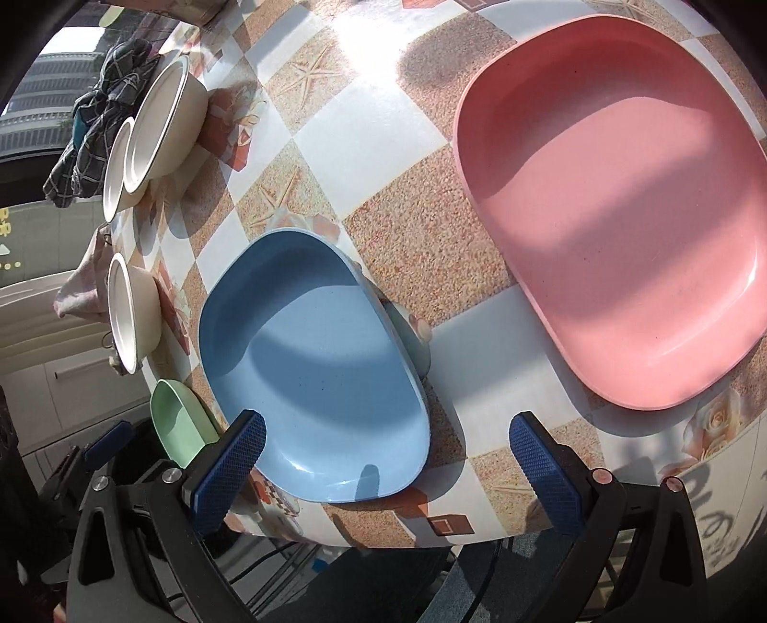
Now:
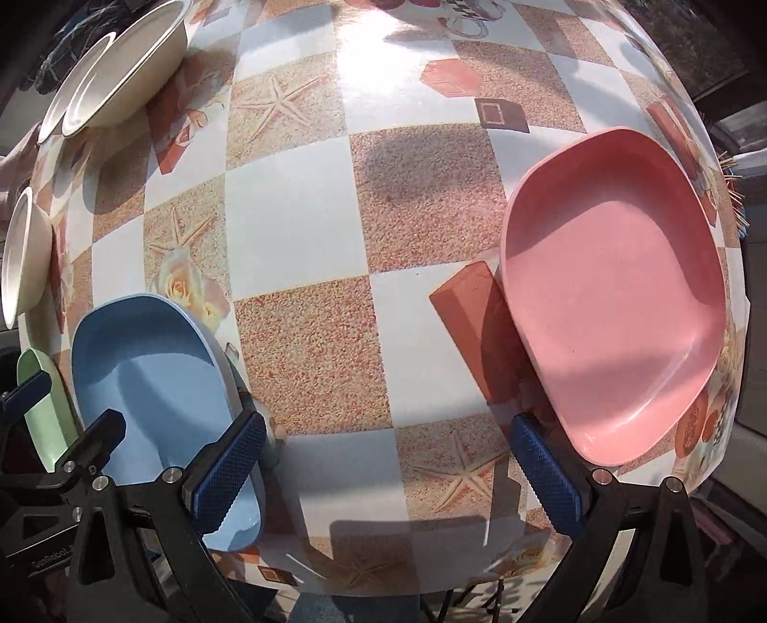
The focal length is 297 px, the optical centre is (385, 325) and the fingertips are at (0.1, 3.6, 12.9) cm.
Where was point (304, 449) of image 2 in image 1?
[452, 337]
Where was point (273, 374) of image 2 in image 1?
[399, 267]
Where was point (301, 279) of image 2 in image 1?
[392, 172]
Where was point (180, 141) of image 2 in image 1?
[242, 142]
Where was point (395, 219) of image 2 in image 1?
[447, 96]
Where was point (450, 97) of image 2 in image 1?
[434, 6]
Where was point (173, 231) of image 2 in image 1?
[266, 202]
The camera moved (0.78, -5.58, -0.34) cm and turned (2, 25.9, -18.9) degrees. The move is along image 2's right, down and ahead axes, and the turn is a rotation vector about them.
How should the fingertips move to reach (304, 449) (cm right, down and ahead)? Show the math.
In image 1: (452, 337)
Lens distortion: too large to triangulate
Estimated depth ≈ 14.3 cm
Right of the camera ≈ -4.3 cm
Down from the camera ≈ 6.5 cm
Offset = (right, down, depth) - fingertips = (-4.3, 6.5, 14.3) - (0.1, 3.6, 12.9) = (-4.4, 2.9, 1.4) cm
Between the fingers? no
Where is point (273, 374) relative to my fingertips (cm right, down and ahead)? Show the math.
In image 1: (399, 267)
Lens distortion: small
Without the rotation = (399, 267) rotated by (-2, -25.9, 18.9) degrees = (279, 259)
Shift in y = 259 - 374 = -115 px
Pixels from centre = 259 - 325 = -66 px
Depth = (focal length × move down - pixels from centre × move ahead) / shift = (297 × (-5.58) - (-66) × (-0.34)) / (-115) = (-1657.26 - 22.44) / (-115) = -1679.7 / (-115) = 14.6 cm
Right of the camera ≈ -5.9 cm
Down from the camera ≈ 2.5 cm
Offset = (right, down, depth) - fingertips = (-5.9, 2.5, 14.6) - (0.1, 3.6, 12.9) = (-6.0, -1.1, 1.7) cm
Between the fingers? no
